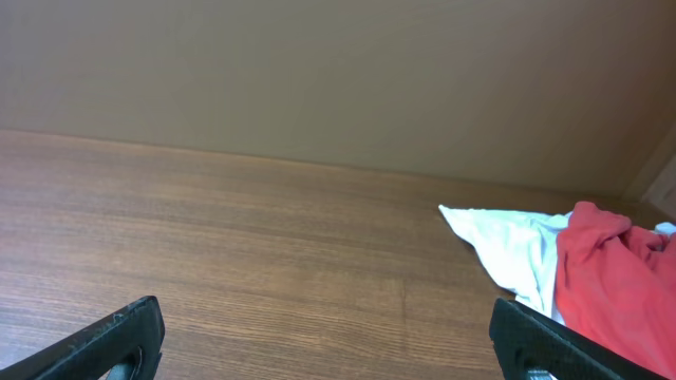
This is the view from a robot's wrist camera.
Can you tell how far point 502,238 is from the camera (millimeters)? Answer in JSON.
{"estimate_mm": 451}
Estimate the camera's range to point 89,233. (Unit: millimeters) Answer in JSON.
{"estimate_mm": 390}
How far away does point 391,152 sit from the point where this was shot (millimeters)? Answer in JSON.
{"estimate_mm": 602}
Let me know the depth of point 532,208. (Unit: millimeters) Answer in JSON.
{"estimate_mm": 541}
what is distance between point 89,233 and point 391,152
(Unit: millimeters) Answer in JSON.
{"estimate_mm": 451}
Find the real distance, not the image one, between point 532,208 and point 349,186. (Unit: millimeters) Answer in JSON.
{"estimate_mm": 294}
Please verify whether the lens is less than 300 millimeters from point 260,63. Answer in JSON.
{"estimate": false}
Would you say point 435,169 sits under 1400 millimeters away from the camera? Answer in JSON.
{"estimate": true}
